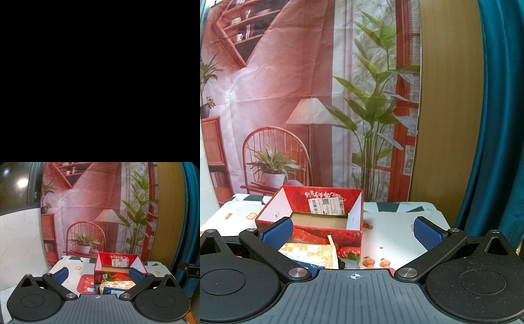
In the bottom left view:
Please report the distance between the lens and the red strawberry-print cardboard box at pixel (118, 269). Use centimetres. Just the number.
68.9

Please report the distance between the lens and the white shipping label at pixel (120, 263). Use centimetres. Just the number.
68.8

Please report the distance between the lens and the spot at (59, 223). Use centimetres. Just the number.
90.8

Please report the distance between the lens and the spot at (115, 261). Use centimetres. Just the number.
68.8

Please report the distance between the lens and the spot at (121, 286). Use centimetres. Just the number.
41.5

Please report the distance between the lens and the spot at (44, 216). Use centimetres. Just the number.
89.5

